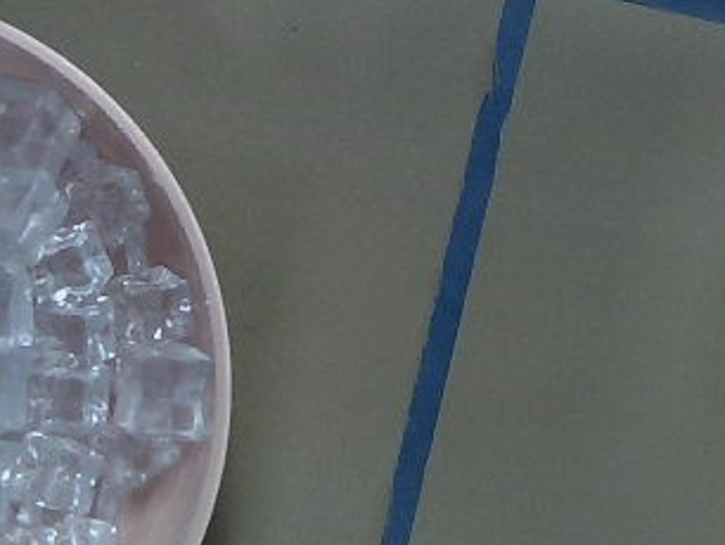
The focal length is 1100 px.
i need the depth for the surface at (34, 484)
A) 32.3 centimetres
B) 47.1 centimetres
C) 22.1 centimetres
A) 32.3 centimetres
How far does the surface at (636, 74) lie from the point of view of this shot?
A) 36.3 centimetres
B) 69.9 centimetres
A) 36.3 centimetres
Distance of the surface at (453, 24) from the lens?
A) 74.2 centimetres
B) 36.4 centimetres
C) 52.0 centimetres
B) 36.4 centimetres
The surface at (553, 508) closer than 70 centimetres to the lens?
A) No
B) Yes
B) Yes
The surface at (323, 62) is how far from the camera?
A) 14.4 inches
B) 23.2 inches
A) 14.4 inches
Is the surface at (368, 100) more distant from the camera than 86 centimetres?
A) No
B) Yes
A) No
